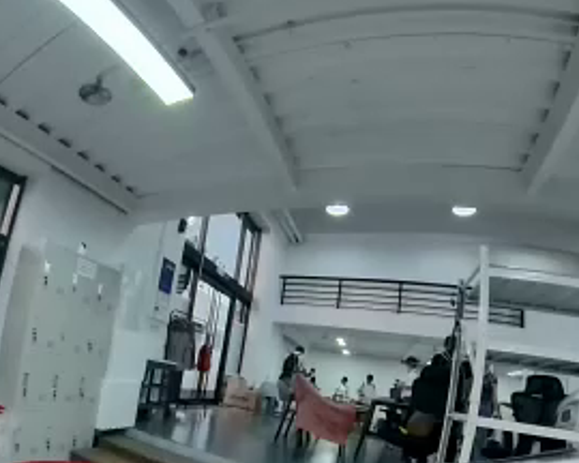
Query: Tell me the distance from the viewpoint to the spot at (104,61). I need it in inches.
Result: The camera is 76.5 in from the spot at (104,61).
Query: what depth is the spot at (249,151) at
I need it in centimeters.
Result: I'd say 287.1 cm.
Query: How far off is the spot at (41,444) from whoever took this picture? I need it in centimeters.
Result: I'd estimate 155.1 cm.
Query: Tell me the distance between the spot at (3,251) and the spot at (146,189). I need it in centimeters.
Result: Estimated: 167.2 cm.
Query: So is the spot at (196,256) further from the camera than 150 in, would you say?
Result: Yes
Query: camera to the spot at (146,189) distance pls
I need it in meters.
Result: It's 3.477 m away.
